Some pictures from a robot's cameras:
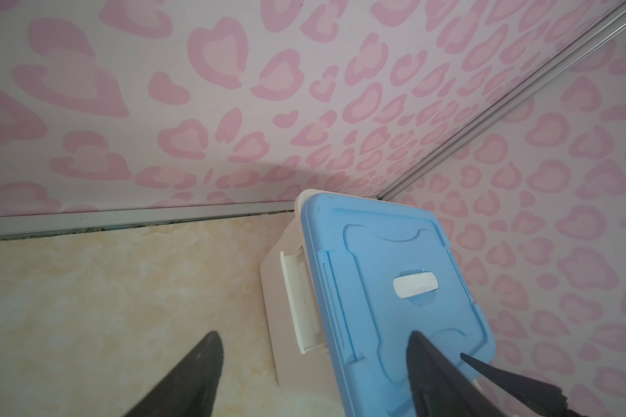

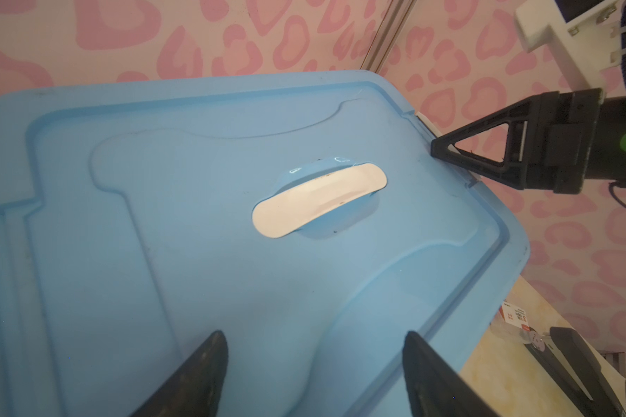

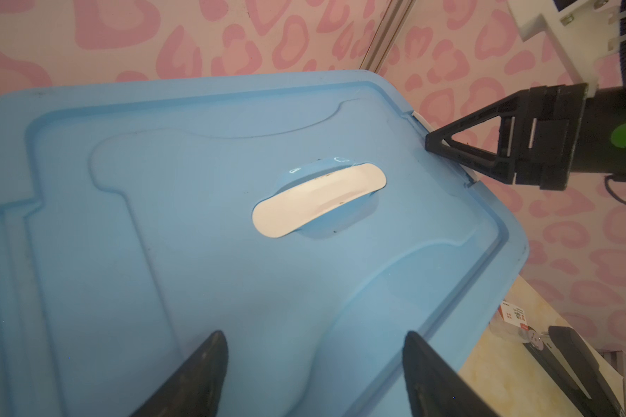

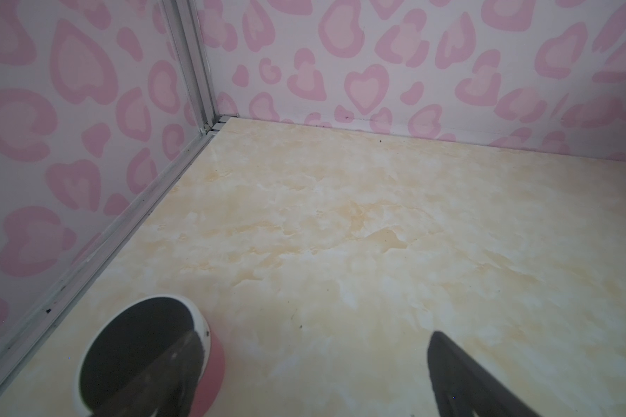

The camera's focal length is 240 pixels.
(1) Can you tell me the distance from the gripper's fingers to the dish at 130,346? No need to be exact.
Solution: I estimate 10 centimeters.
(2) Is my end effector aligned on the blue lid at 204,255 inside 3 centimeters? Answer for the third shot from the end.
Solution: no
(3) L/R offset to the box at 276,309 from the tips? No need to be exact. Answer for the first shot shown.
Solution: Estimate: 5 centimeters to the left.
